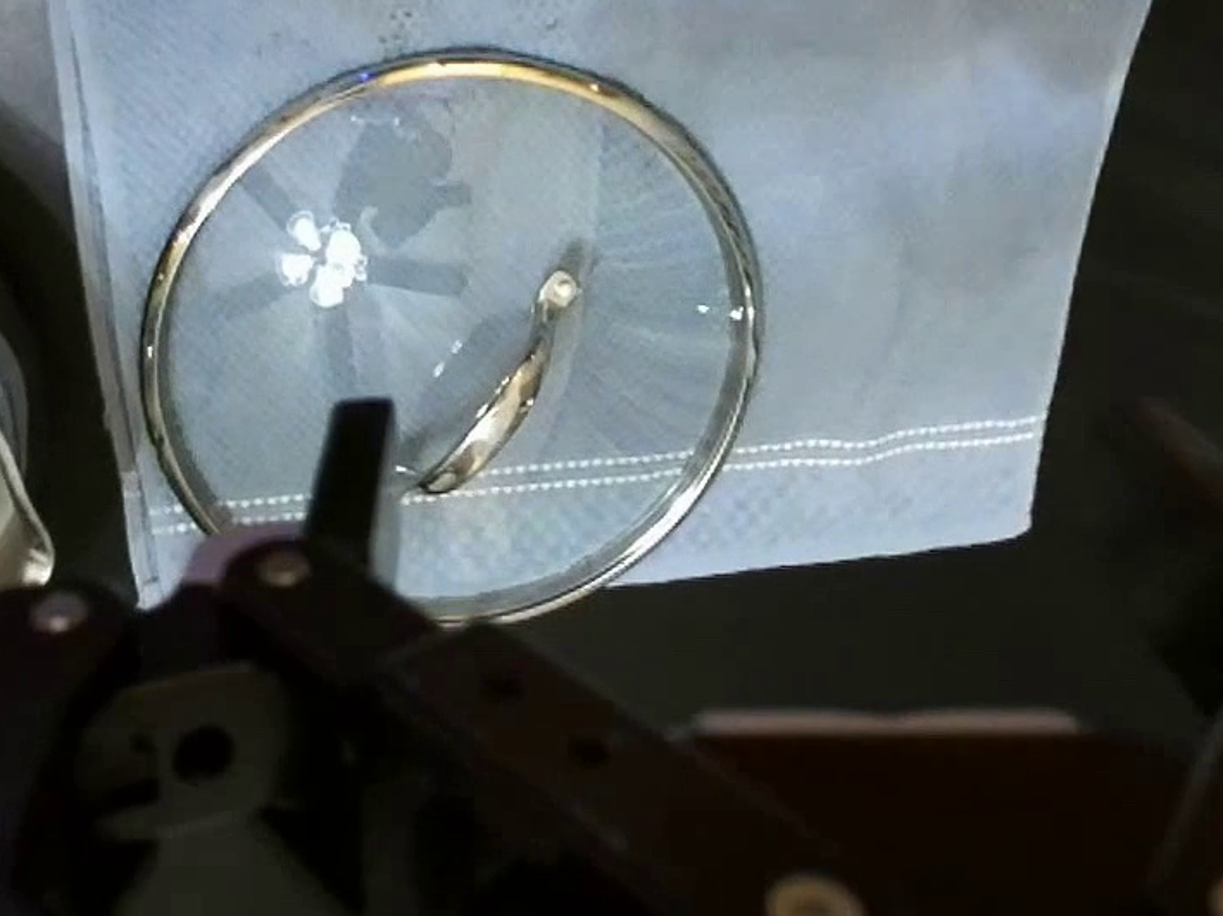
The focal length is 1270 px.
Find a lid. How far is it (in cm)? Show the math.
Pixel: (433, 356)
Opposite edges: (182, 218), (739, 431)
Apparent size = sqrt((739 - 182)**2 + (431 - 218)**2) = 596 px
Actual size ~ 25.4 cm
Distance = focal length * actual size / apparent size = 1270 * 25.4 / 596 = 54.1 cm
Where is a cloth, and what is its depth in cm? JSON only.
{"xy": [882, 123], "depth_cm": 51.9}
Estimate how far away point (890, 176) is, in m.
0.530
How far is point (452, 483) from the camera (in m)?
0.534
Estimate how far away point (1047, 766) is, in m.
0.093
